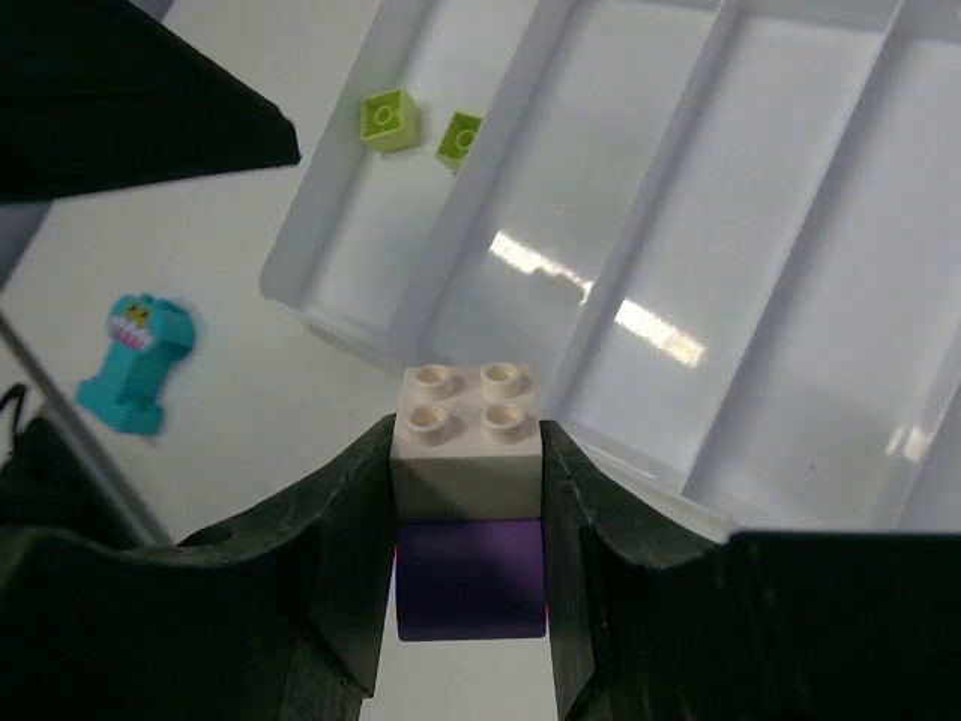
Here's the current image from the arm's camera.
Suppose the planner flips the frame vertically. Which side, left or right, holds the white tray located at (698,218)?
right
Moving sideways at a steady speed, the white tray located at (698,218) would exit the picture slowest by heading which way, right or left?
left
